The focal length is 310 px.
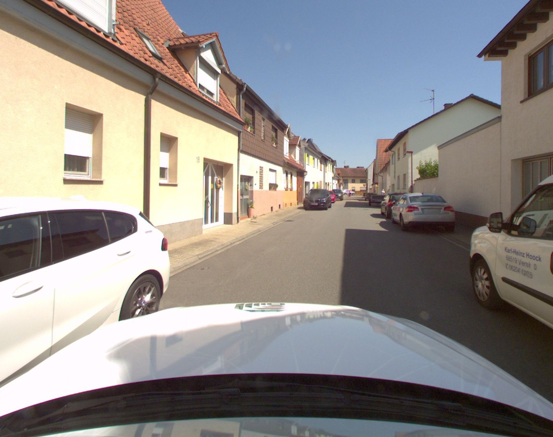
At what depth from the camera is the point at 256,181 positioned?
16.0 m

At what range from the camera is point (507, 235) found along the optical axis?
3.79 metres

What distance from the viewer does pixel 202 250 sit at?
7.81 m

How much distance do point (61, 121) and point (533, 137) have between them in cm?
1110

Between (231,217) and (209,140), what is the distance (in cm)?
357

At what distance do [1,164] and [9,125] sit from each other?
0.57 metres

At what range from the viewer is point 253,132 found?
1527cm

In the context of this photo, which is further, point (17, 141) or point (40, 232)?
point (17, 141)

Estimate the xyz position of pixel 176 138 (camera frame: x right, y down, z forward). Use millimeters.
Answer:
(-2825, -2233, 8330)

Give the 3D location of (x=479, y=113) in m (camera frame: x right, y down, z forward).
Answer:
(15.49, -8.09, 24.20)

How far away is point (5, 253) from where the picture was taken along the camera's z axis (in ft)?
8.32

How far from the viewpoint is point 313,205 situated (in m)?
23.3

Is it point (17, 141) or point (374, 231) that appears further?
point (374, 231)

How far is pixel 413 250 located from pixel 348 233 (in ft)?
9.25

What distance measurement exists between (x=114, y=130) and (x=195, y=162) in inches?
140

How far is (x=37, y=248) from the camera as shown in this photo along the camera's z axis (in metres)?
2.39

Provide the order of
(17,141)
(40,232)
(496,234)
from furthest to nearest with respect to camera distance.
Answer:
(17,141), (496,234), (40,232)

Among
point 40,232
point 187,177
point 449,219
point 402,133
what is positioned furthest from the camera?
point 402,133

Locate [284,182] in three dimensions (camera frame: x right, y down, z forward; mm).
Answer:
(505, -2727, 23052)

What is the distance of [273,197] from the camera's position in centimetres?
1980

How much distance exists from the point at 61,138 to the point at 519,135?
11.5m

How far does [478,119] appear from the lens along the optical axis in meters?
24.3

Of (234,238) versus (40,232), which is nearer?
(40,232)
